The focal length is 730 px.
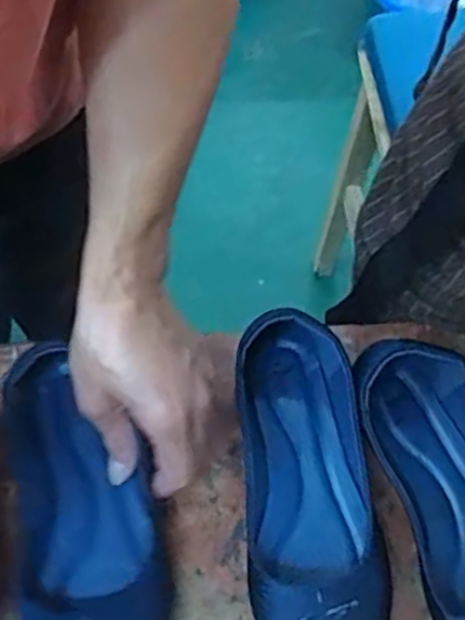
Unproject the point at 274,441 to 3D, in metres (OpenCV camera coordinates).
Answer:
(0.029, 0.092, 0.503)

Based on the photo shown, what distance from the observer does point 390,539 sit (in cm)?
48.0

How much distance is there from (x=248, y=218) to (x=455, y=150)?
3.846ft

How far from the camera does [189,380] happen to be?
1.446 feet

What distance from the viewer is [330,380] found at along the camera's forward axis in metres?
0.523

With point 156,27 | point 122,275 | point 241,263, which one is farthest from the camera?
point 241,263

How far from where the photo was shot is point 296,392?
526 mm

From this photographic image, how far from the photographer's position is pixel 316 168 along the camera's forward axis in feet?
5.872

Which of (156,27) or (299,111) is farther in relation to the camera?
(299,111)

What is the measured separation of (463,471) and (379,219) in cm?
18.8

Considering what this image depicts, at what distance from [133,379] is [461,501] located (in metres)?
0.240

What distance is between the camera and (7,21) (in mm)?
318

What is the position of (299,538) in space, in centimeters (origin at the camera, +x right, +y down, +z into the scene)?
(4.4, 15.0, 46.8)

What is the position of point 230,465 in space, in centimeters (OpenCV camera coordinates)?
(-0.2, 11.1, 50.6)

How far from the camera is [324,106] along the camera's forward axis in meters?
1.916

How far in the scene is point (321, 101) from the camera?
6.316ft

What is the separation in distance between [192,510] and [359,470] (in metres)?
0.117

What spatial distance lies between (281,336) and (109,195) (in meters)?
0.190

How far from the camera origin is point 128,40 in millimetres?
379

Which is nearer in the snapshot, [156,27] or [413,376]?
[156,27]

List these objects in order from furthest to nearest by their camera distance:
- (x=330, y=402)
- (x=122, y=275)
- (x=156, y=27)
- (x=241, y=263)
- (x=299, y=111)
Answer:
(x=299, y=111)
(x=241, y=263)
(x=330, y=402)
(x=122, y=275)
(x=156, y=27)

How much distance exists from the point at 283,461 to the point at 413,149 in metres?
0.220
